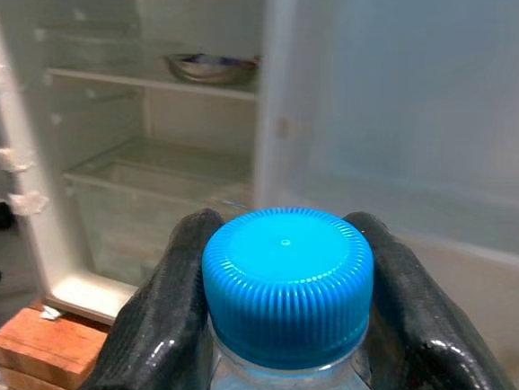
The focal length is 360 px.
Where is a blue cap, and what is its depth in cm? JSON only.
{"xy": [288, 270], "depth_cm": 6.2}
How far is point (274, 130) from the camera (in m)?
0.264
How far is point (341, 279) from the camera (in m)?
0.061
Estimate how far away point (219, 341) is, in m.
0.067
